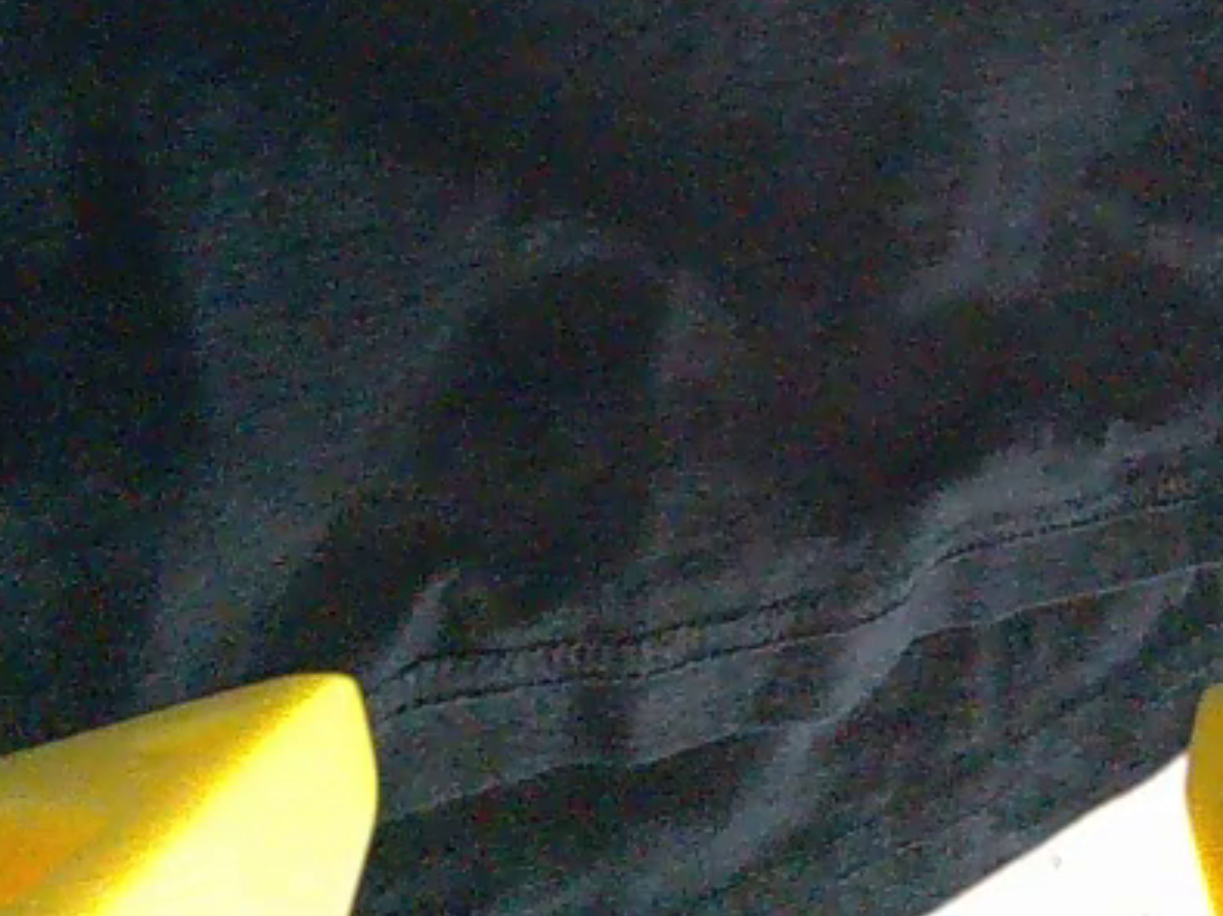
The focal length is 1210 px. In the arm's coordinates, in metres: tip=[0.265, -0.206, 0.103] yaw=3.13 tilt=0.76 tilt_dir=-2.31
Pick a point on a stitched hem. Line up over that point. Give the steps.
Stitched hem: pixel (824, 613)
Going straight down, the gripper lands at: (451, 584)
Offset right in the picture: about 0.059 m
Offset up in the picture: about -0.008 m
Picture right, in the arm's axes = (cos(yaw), sin(yaw)) = (cos(3.13), sin(3.13)) = (-1.000, 0.012)
Picture up, in the arm's axes = (-sin(yaw), cos(yaw)) = (-0.012, -1.000)
Move = offset right * picture right + offset up * picture up = 0.059 * (-1.000, 0.012) + (-0.008) * (-0.012, -1.000) = (-0.059, 0.009) m
Goal = tip + move = (0.265, -0.206) + (-0.059, 0.009) = (0.206, -0.197) m
Length of the move = sqrt((-0.059)^2 + 0.009^2) = 0.060 m
Already lined up (within 0.02 m)? 0.060 >= 0.02, so no
